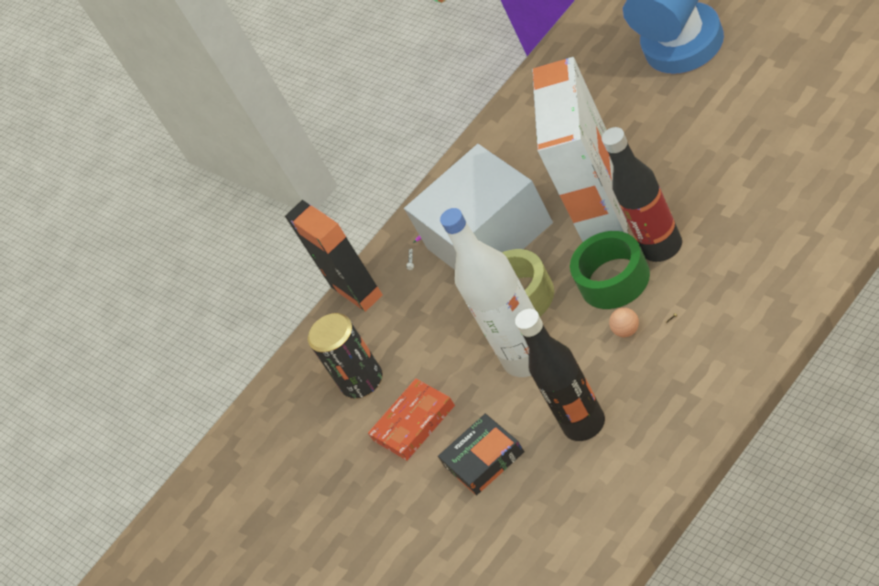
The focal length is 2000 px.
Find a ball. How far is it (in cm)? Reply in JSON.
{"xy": [623, 322], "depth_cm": 269.6}
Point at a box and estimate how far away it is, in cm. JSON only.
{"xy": [483, 203], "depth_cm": 284.6}
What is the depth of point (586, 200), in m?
2.763
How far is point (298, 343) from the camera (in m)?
2.945
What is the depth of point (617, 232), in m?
2.784
